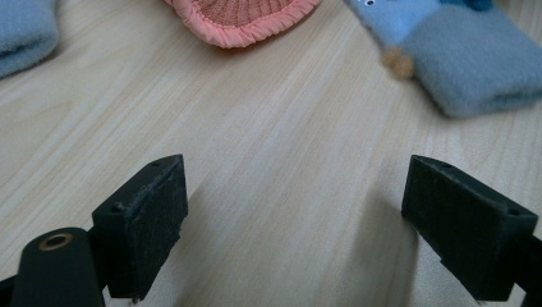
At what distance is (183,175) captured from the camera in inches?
3.43

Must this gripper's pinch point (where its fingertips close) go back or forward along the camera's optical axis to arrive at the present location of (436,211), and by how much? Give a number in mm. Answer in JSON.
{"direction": "back", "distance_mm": 37}

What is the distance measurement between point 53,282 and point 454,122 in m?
0.147

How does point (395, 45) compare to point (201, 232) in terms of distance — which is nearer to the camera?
point (201, 232)

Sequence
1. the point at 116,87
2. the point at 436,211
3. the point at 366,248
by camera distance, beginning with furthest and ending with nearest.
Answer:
the point at 116,87
the point at 366,248
the point at 436,211

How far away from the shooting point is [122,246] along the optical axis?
59 millimetres

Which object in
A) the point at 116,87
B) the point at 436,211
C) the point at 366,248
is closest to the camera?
the point at 436,211

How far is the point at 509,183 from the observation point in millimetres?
110

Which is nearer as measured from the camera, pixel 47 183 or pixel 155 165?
pixel 155 165

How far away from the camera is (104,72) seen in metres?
0.136

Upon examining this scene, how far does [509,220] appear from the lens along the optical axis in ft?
0.193

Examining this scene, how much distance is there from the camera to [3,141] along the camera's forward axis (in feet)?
0.385

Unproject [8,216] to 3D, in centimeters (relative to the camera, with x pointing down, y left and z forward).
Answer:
(2.3, 9.8, 10.3)

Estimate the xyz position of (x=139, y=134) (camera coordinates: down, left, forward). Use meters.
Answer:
(-0.008, 0.057, 0.119)

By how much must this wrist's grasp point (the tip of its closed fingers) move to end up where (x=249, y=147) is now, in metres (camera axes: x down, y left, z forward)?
(-0.010, 0.019, 0.004)

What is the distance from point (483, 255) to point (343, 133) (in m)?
0.068

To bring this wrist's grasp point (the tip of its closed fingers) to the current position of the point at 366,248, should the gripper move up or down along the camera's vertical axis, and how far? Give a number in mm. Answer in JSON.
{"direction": "down", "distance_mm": 26}

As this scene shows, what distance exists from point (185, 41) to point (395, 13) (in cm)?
11.3

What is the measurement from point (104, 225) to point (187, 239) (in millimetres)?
44

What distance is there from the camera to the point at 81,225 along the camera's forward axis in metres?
0.101

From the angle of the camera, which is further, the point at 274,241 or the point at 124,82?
the point at 124,82

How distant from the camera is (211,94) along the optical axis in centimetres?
13.0

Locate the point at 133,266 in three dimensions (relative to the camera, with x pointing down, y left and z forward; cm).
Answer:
(2.5, 3.0, 6.1)

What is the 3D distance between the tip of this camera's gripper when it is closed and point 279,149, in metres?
0.012

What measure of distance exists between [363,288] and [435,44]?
11.4 cm

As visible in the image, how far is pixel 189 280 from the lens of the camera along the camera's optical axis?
0.093 metres
